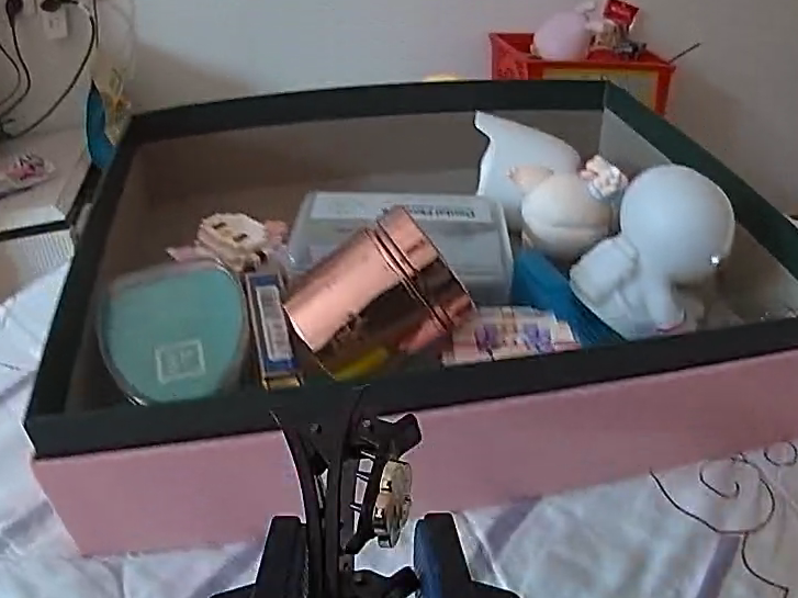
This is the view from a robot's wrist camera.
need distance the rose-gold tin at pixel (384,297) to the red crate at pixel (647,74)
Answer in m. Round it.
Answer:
1.22 meters
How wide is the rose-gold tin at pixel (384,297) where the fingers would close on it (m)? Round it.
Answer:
0.05 meters
